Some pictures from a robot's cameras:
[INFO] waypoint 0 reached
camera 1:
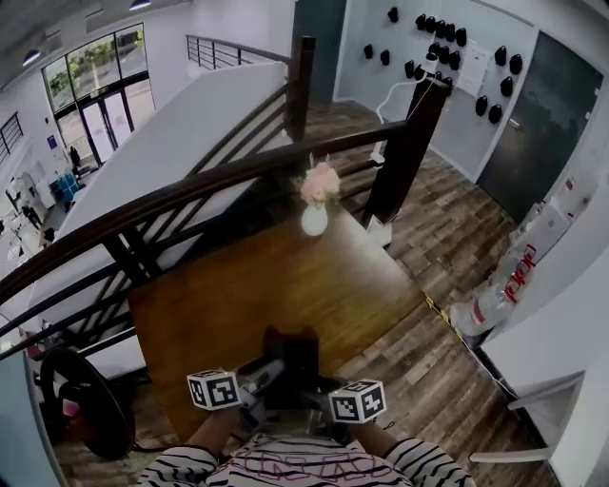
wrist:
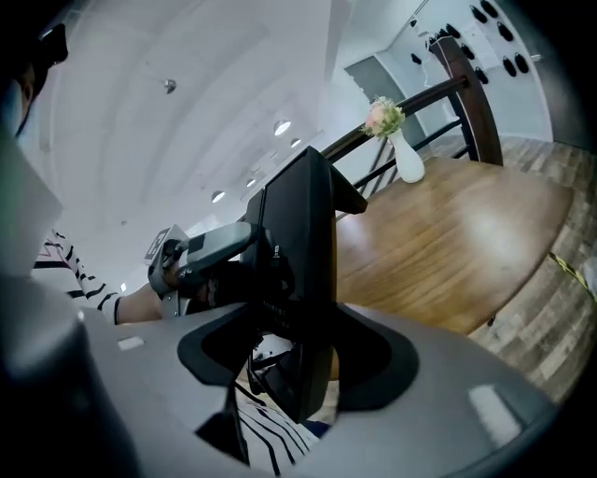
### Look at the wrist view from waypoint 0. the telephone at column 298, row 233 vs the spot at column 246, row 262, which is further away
The spot at column 246, row 262.

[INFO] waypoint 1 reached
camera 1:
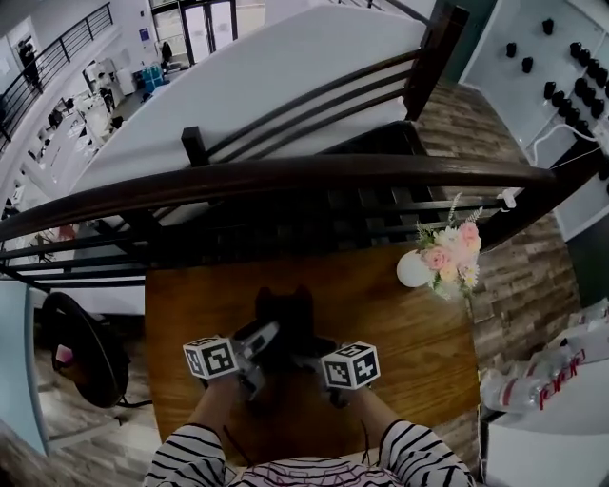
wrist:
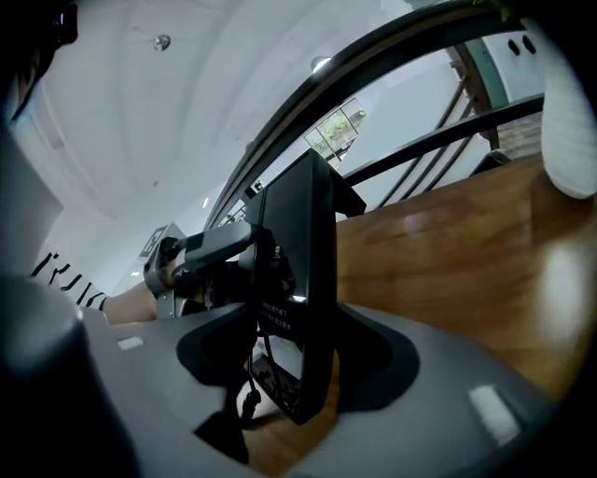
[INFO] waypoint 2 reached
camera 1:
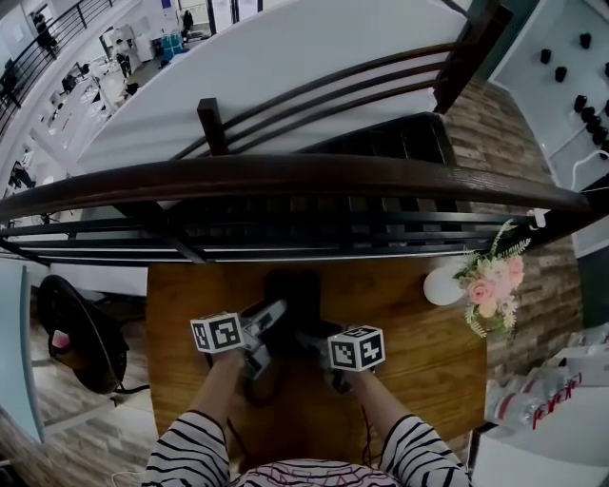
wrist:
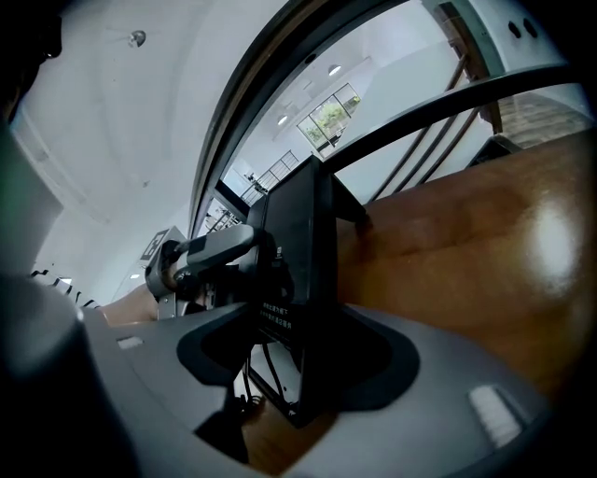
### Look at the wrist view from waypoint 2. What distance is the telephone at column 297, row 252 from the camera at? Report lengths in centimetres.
The camera is 9.4 cm from the telephone at column 297, row 252.

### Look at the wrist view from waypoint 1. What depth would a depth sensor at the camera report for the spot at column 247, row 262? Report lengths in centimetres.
12.0 cm, roughly.

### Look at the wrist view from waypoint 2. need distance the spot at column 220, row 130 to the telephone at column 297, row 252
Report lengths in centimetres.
My estimate is 35.4 cm.

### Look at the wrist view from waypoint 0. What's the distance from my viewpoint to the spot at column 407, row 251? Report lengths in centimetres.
29.9 cm.

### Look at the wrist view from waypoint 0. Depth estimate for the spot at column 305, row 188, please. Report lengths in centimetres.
Around 11.2 cm.

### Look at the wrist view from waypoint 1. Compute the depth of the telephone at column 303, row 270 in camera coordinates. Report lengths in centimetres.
8.4 cm from the camera.

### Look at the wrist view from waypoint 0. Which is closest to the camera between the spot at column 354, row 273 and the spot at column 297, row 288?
The spot at column 297, row 288.

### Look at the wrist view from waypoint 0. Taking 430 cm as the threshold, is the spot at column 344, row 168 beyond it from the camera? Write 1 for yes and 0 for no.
0

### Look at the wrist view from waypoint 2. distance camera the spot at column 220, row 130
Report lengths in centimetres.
It's 25.6 cm away.

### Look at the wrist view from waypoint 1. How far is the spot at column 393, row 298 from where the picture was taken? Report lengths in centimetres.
The camera is 14.3 cm from the spot at column 393, row 298.

